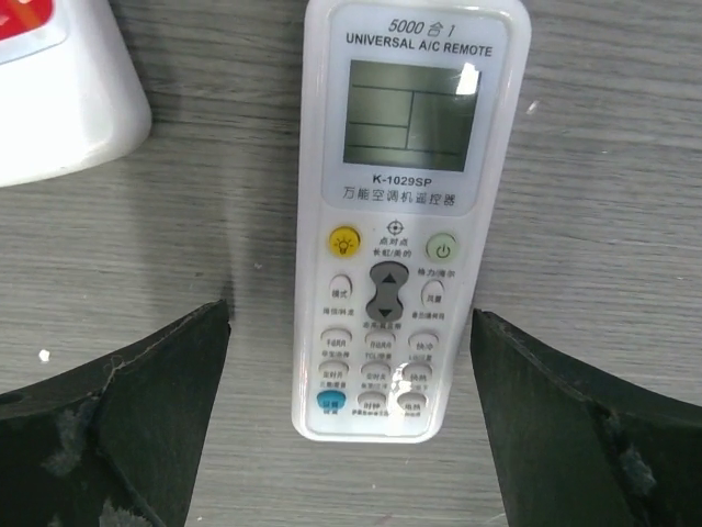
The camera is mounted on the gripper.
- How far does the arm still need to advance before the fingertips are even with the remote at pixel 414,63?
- 0.7 inches
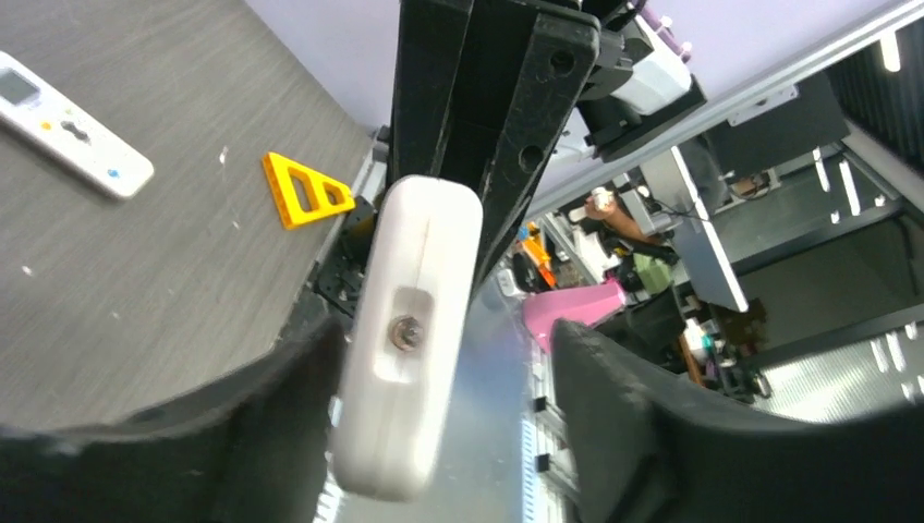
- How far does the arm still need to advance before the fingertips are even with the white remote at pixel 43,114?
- 9.5 inches
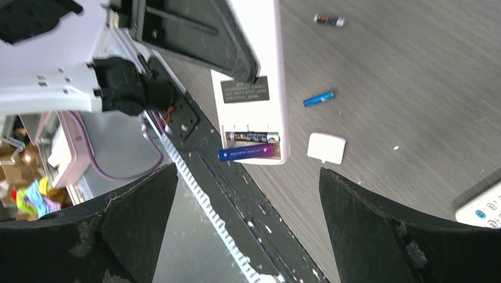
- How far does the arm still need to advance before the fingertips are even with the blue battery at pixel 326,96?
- 7.2 inches
